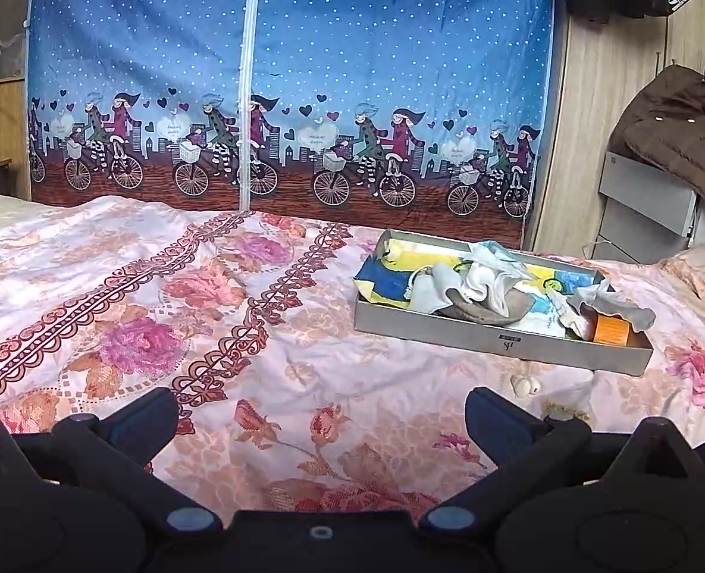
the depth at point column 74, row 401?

Around 32.7 cm

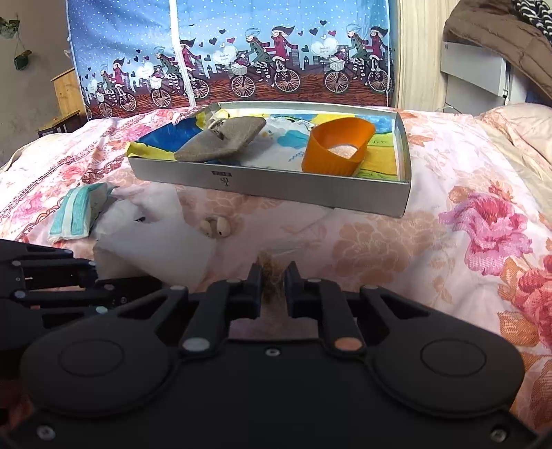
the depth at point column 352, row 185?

Around 21.9 cm

